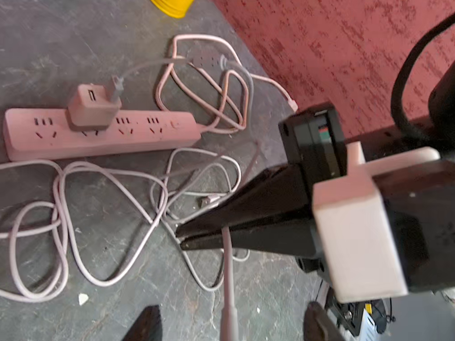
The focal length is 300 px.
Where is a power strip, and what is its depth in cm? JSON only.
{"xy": [39, 133], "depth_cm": 29.3}
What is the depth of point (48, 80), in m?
0.36
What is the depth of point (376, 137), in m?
0.20
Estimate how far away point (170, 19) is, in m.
0.59
